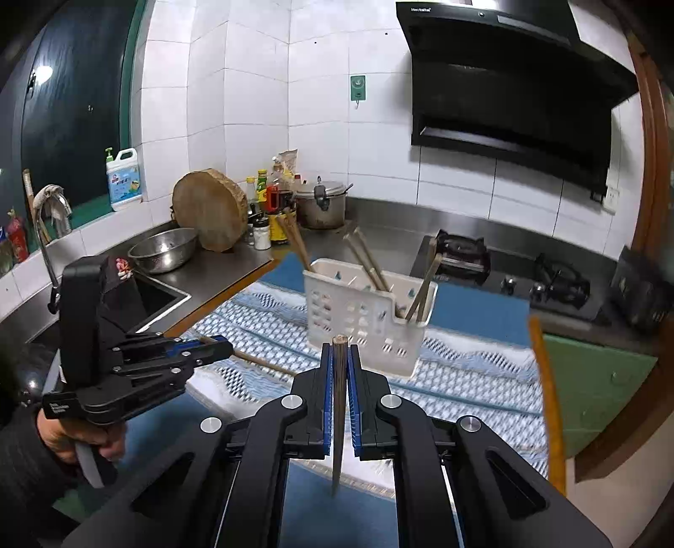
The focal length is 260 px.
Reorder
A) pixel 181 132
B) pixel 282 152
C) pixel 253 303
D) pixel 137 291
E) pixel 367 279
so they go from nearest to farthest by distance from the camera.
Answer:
pixel 367 279, pixel 253 303, pixel 137 291, pixel 181 132, pixel 282 152

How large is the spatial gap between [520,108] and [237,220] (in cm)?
111.6

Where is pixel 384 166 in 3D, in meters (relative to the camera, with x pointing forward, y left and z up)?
(1.039, -0.215, 0.527)

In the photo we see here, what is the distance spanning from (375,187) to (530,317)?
848 mm

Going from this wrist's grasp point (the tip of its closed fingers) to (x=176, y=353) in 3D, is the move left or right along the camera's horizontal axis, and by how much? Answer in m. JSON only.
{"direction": "left", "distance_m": 0.137}

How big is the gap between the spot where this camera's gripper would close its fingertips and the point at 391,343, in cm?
24.7

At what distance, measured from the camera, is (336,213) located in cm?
105.2

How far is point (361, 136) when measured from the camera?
1.013 metres

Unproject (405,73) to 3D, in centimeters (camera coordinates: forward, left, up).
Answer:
(78.8, -29.3, 89.7)

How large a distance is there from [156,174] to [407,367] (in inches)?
43.73

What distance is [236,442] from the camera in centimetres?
6.8

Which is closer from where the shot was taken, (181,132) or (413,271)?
(413,271)

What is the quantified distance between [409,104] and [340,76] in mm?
351

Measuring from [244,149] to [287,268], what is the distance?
23.74 inches

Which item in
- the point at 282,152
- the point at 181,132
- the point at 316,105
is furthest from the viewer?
the point at 282,152

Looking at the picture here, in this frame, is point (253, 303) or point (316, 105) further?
point (316, 105)

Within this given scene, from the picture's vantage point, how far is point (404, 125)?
0.914 metres

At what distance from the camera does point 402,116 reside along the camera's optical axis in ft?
2.935

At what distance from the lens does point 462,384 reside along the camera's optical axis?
358 mm

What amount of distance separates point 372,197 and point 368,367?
2.995 ft

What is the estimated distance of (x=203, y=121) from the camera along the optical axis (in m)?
0.796

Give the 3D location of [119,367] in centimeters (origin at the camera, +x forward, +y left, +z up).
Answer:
(13.5, 16.0, -5.9)

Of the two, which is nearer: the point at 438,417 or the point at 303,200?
the point at 438,417

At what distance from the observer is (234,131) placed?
83.1 cm

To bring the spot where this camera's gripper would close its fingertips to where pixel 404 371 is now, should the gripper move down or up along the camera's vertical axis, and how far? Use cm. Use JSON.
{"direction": "down", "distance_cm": 9.3}

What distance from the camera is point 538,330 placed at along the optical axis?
0.470 m

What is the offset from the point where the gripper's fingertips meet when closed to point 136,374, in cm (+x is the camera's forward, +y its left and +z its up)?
(0.9, 14.4, -2.6)
